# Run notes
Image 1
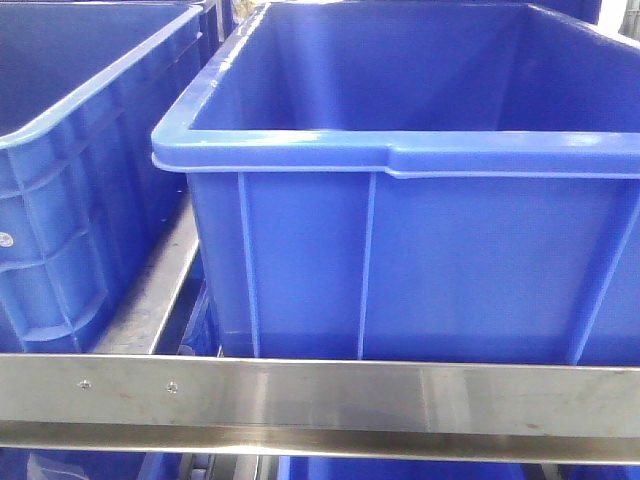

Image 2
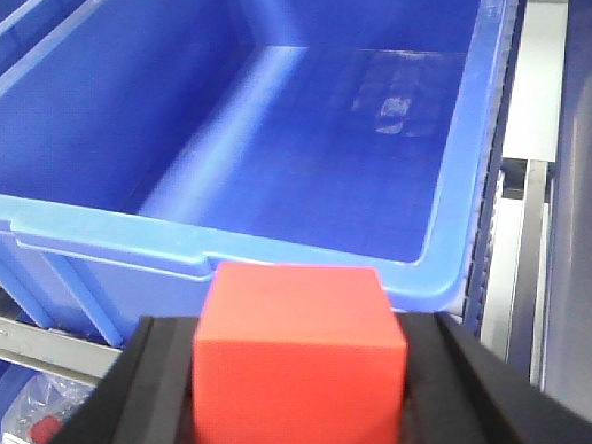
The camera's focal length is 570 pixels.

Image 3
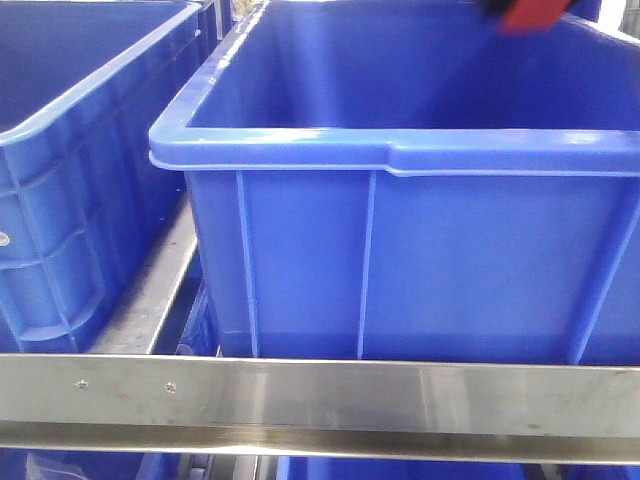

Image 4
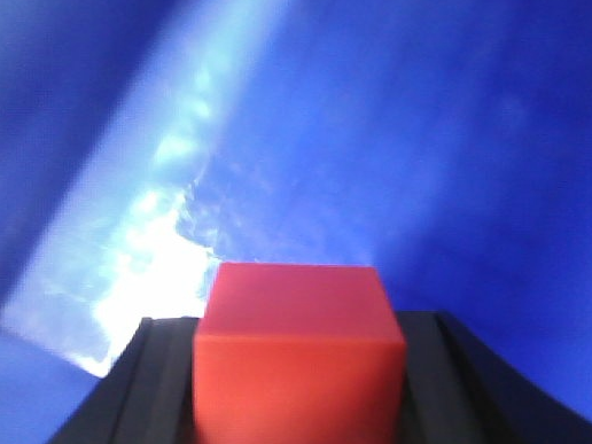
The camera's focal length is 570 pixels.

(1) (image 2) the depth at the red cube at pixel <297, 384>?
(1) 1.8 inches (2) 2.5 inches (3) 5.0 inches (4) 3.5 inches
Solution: 4
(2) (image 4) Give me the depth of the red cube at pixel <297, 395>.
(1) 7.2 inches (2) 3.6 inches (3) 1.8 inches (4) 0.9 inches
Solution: 2
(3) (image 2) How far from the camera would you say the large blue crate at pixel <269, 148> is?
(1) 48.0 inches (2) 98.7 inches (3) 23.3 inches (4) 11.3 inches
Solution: 3
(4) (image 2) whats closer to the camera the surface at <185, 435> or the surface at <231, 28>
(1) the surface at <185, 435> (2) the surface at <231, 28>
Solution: 1
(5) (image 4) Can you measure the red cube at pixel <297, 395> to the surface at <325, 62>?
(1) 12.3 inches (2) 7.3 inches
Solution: 1
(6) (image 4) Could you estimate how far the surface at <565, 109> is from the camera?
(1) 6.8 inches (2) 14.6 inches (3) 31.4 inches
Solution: 2
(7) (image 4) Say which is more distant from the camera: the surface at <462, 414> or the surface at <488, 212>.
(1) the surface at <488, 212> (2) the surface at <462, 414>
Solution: 1
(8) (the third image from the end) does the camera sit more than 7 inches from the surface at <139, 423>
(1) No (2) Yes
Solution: 1
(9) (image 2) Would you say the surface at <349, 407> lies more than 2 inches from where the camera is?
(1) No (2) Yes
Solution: 2
